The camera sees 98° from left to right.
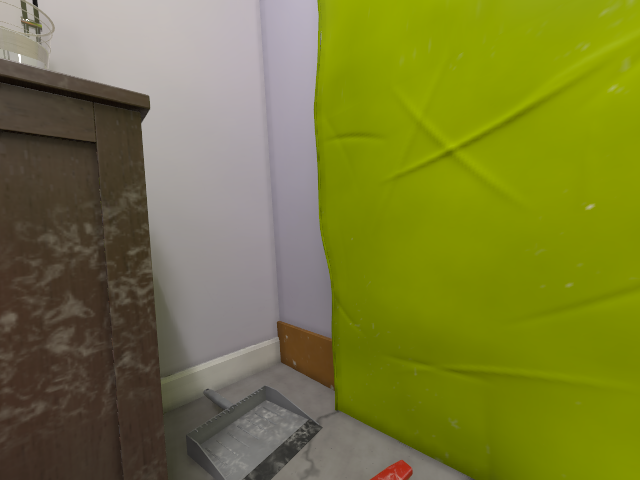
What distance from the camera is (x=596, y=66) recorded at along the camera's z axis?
0.365 m

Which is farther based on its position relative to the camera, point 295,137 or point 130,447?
point 295,137

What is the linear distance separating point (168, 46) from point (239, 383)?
1.102 m

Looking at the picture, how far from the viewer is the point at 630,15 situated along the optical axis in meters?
0.342

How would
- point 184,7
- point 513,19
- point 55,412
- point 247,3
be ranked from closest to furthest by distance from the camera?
point 55,412 → point 513,19 → point 184,7 → point 247,3

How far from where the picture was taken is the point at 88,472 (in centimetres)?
37.2

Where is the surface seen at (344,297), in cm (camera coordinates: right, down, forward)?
(6.5, 15.1, 72.8)

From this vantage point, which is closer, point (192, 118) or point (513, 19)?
point (513, 19)

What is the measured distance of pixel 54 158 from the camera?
0.355m

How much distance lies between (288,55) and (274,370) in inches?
44.22

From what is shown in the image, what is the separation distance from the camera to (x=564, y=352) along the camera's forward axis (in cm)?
40.5

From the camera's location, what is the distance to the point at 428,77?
528 mm

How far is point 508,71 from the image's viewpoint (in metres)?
0.436

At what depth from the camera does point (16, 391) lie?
329mm

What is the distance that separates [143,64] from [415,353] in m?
1.055

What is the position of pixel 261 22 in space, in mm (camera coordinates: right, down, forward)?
(-225, -835, 1062)

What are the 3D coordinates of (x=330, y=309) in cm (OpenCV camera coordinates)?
(3.3, 22.1, 88.0)

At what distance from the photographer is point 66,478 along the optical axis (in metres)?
0.357

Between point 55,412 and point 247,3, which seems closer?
point 55,412

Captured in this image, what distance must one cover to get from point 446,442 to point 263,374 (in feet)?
2.092

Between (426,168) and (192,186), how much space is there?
70.5 cm

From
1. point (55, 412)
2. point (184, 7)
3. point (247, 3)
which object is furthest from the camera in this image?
point (247, 3)

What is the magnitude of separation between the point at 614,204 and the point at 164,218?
0.970 m
